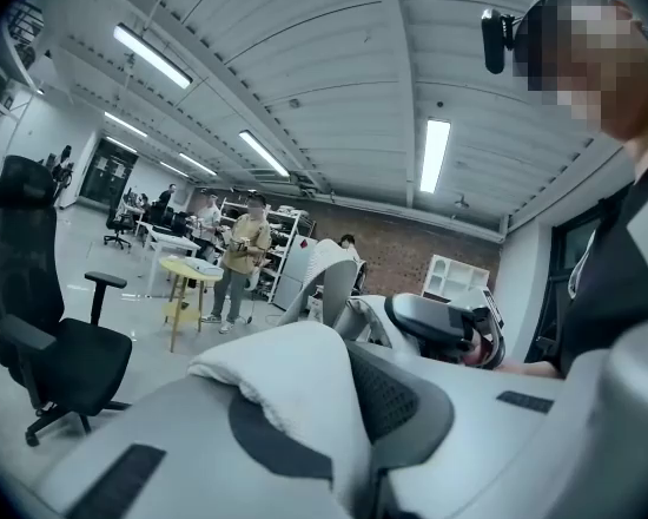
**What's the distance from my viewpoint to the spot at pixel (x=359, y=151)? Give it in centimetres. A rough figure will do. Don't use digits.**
two hundred forty-six centimetres

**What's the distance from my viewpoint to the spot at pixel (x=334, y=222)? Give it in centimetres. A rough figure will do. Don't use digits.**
four hundred eight centimetres

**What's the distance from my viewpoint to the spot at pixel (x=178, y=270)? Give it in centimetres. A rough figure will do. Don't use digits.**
one hundred twenty-five centimetres

